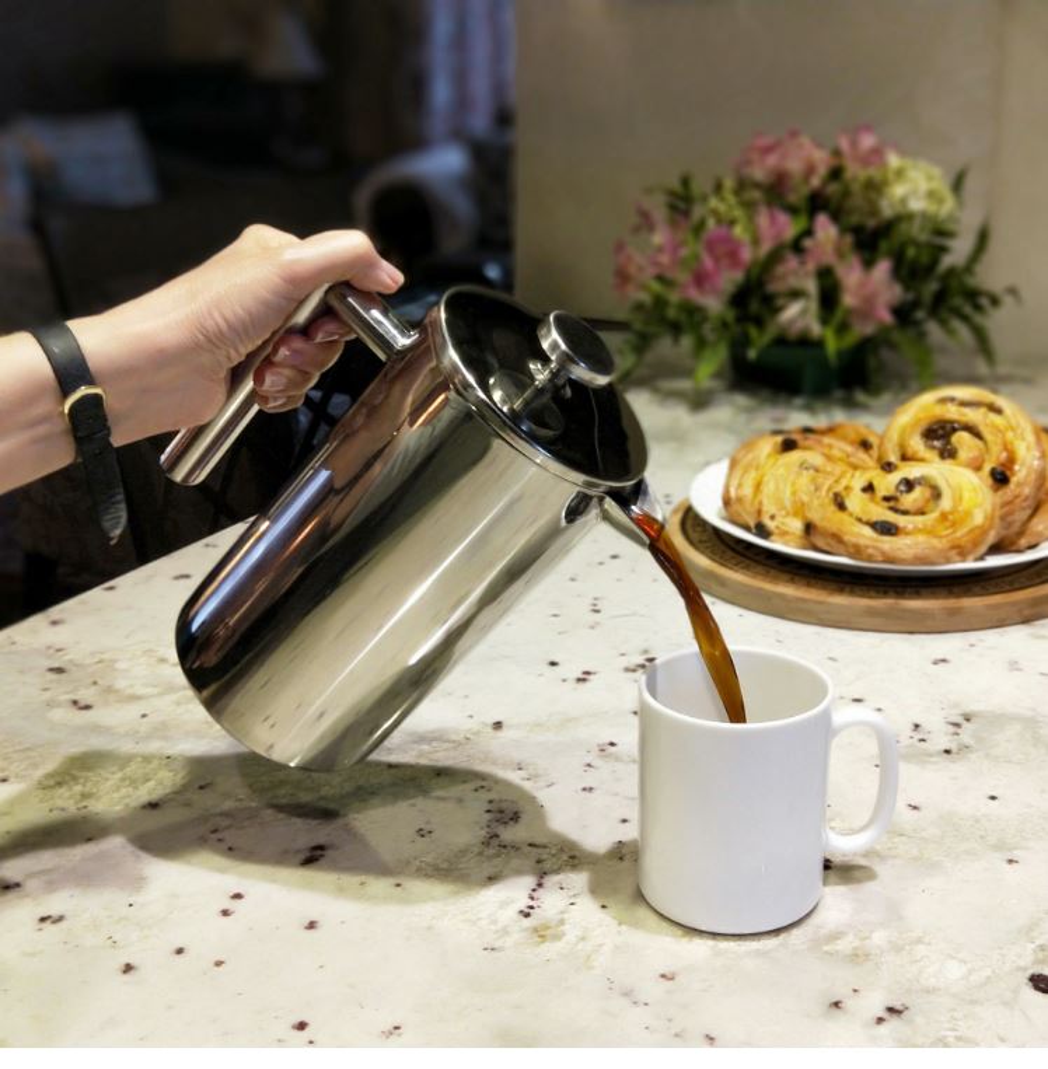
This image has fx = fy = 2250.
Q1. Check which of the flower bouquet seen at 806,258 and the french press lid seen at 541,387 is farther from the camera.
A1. The flower bouquet.

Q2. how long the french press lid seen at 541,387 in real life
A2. 11.0 cm.

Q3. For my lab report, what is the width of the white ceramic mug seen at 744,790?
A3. 11.5 cm.

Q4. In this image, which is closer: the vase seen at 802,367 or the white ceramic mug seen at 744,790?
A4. The white ceramic mug.

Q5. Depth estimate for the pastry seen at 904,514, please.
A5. 121.8 cm.

